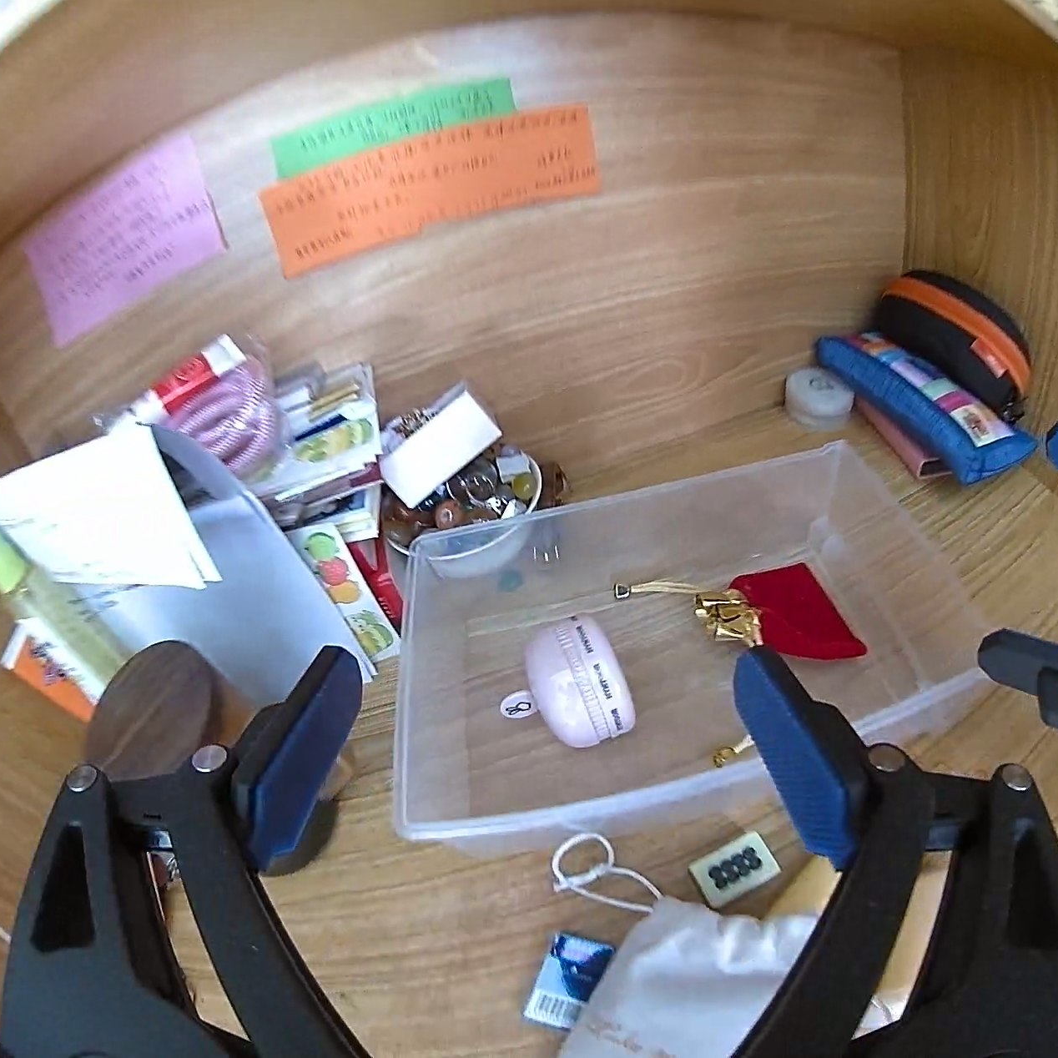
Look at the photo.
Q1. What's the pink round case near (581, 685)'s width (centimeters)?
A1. 4.0

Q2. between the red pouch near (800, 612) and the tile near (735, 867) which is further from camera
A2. red pouch

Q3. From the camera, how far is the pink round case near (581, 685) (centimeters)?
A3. 20.7

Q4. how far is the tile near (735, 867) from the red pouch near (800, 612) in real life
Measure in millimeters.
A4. 145

